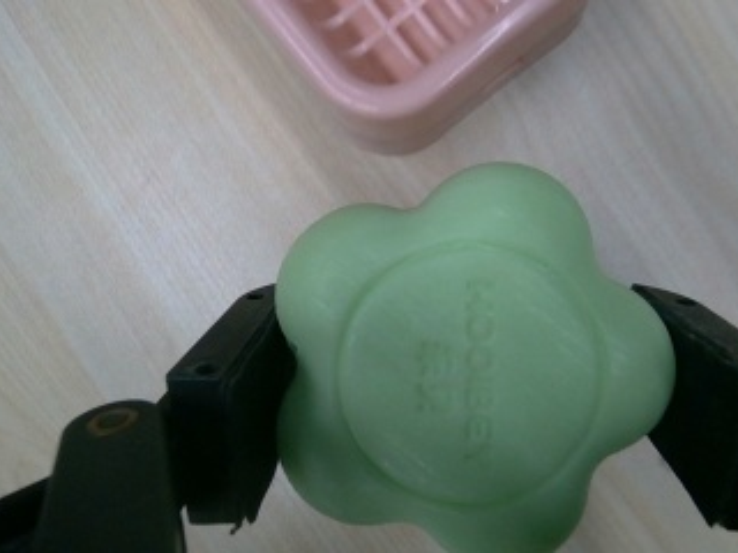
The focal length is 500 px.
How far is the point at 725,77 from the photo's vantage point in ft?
0.448

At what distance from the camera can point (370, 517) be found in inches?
2.97

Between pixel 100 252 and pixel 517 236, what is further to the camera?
pixel 100 252

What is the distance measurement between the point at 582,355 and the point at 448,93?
0.075 meters

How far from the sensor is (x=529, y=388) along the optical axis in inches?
2.61

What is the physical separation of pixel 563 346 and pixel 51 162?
16.2 centimetres

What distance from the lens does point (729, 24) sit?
136 mm

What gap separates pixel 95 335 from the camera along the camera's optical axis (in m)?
0.162

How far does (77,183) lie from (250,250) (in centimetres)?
5.7

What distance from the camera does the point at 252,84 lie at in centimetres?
15.3

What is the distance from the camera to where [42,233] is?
0.163 meters

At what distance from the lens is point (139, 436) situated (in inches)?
2.48

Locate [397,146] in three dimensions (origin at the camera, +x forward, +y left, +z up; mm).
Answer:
(139, -8, 36)

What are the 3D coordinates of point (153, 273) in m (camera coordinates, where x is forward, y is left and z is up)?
(0.159, 0.065, 0.001)

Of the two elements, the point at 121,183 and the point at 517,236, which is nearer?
the point at 517,236

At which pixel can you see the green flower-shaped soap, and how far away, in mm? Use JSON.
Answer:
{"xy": [467, 362], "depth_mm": 67}

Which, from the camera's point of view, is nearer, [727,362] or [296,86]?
[727,362]

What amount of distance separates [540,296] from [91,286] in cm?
14.5
